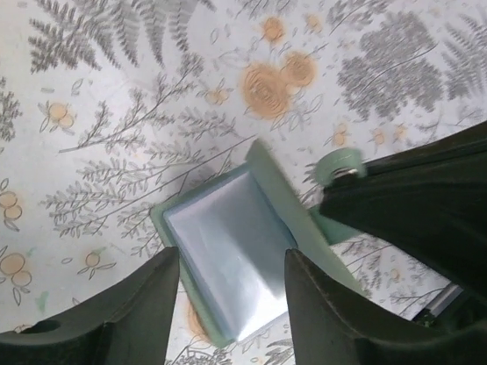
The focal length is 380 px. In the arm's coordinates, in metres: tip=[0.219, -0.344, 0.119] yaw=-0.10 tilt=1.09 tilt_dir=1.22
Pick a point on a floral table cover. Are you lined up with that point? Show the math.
Floral table cover: at (123, 100)
Going straight down, the gripper lands at: (160, 259)
Error right in the picture ≈ -0.030 m
Error up in the picture ≈ 0.105 m
Picture right, in the arm's axes = (cos(yaw), sin(yaw)) = (cos(-0.10), sin(-0.10)) = (0.995, -0.100)
Picture up, in the arm's axes = (-sin(yaw), cos(yaw)) = (0.100, 0.995)
Move = error right × picture right + error up × picture up = -0.030 × (0.995, -0.100) + 0.105 × (0.100, 0.995) = (-0.019, 0.107) m
Target = tip + move = (0.219, -0.344) + (-0.019, 0.107) = (0.200, -0.237) m
Distance to move = √((-0.019)² + 0.107²) = 0.109 m
Lined up (within 0.02 m)? 0.109 ≥ 0.02, so no
